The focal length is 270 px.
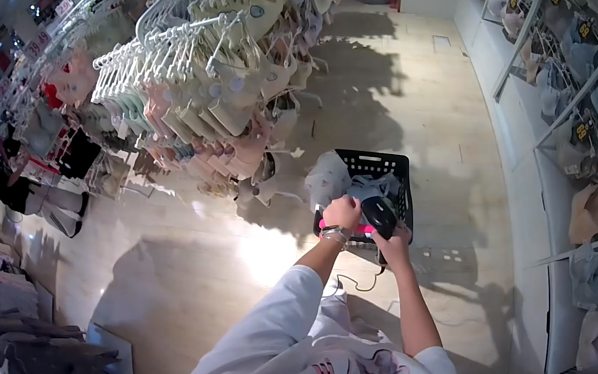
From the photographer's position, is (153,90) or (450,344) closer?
(153,90)

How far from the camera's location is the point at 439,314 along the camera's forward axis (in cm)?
127.3

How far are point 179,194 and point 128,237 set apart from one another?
1.980 ft

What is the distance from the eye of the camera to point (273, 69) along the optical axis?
104.1 centimetres

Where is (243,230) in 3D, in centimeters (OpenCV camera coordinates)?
(-34.5, 27.1, 163.2)

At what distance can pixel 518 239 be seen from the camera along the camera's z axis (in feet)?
3.814

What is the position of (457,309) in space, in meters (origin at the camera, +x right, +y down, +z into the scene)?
(0.890, 0.712, 1.230)

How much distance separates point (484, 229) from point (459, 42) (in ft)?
5.708

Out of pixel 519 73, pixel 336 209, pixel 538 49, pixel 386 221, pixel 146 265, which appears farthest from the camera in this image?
pixel 146 265

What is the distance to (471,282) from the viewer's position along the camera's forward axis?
1212mm

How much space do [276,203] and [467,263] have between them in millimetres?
1204

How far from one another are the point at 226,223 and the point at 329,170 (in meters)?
0.861

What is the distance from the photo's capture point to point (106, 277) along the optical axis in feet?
5.447

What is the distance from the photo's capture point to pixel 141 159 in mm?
1992

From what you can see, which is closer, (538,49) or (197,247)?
(538,49)

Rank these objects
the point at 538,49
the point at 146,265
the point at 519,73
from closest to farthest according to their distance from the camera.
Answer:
the point at 538,49 → the point at 519,73 → the point at 146,265

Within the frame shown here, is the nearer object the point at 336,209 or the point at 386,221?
the point at 386,221

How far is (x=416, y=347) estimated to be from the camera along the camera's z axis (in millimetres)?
402

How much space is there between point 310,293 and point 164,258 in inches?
64.23

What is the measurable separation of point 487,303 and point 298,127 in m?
1.676

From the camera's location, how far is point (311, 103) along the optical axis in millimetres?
1892

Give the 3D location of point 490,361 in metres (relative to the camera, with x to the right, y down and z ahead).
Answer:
(1.072, 1.031, 1.002)

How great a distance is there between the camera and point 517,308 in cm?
102.4
